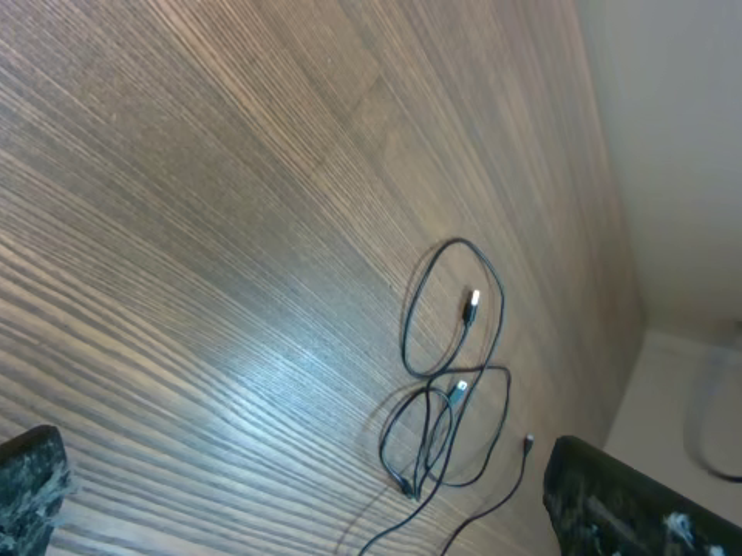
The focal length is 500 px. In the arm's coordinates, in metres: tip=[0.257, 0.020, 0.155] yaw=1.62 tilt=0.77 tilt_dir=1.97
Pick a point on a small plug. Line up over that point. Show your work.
Small plug: pixel (475, 295)
Spot straight below the gripper: (48, 290)
Gap right in the image ≈ 0.374 m
Gap up in the image ≈ -0.064 m
Image right, in the arm's axes = (cos(yaw), sin(yaw)) = (cos(1.62), sin(1.62)) = (-0.049, 0.999)
Image up, in the arm's axes = (-sin(yaw), cos(yaw)) = (-0.999, -0.049)
Move = gap right * image right + gap up * image up = 0.374 * (-0.049, 0.999) + (-0.064) * (-0.999, -0.049) = (0.046, 0.377) m
New position = tip + move = (0.257, 0.020) + (0.046, 0.377) = (0.303, 0.397) m
Distance to move = sqrt(0.046^2 + 0.377^2) = 0.380 m
Already lined up (within 0.02 m)? 0.380 >= 0.02, so no
